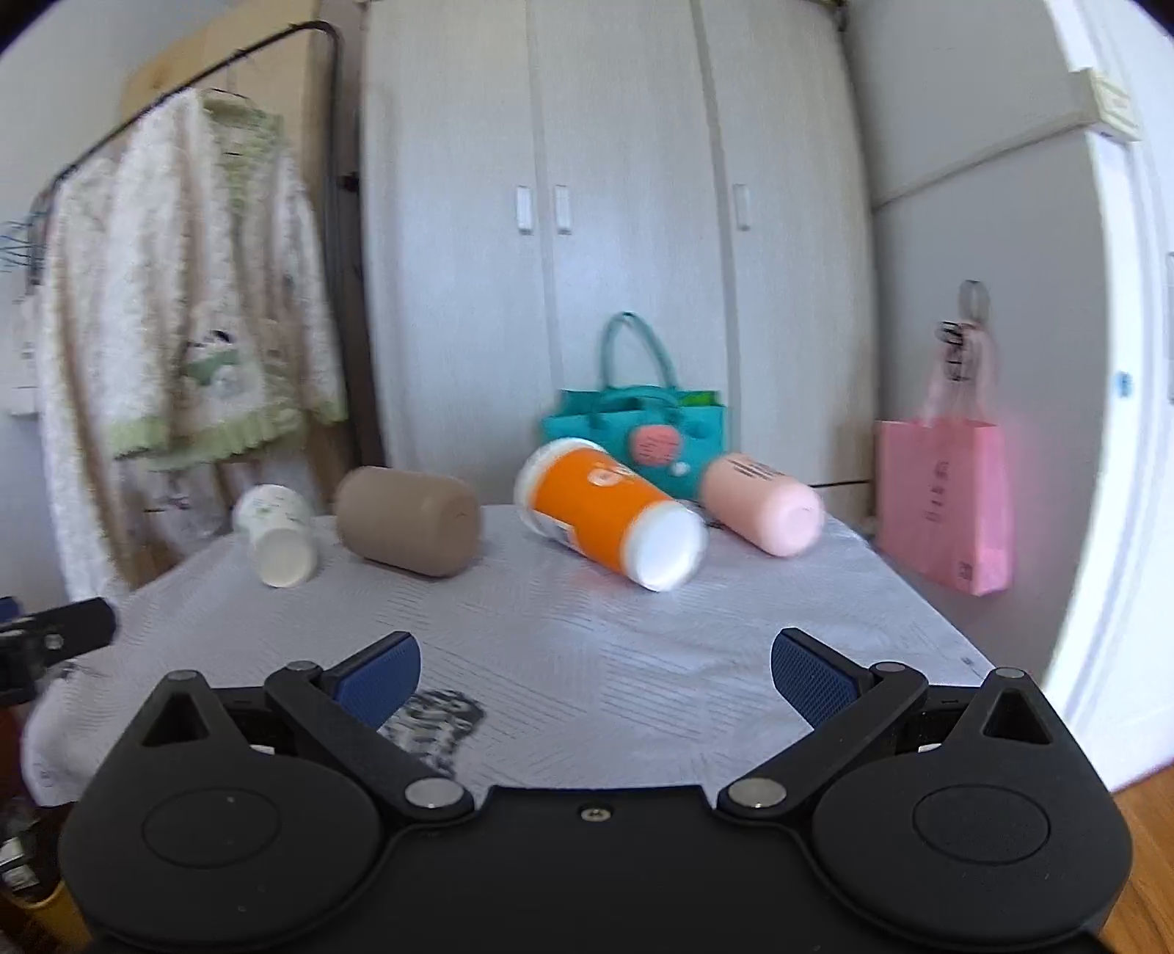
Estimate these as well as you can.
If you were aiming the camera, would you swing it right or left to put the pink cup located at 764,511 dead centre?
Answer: right
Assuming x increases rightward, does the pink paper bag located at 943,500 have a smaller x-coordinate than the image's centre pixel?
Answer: no
